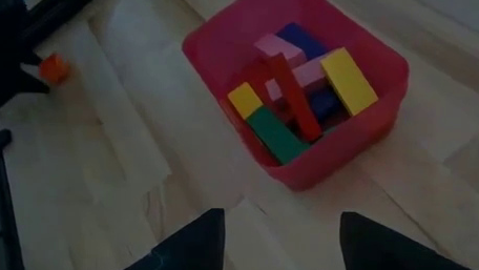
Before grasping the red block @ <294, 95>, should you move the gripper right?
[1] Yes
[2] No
[1] Yes
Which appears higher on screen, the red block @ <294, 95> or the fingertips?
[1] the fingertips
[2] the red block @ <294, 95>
[2] the red block @ <294, 95>
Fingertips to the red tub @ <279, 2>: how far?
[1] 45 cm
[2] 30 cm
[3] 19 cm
[2] 30 cm
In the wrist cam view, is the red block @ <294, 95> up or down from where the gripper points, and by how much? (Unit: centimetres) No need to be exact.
Up by 1 cm.
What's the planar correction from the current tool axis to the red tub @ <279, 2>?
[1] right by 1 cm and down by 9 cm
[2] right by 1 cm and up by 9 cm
[2] right by 1 cm and up by 9 cm
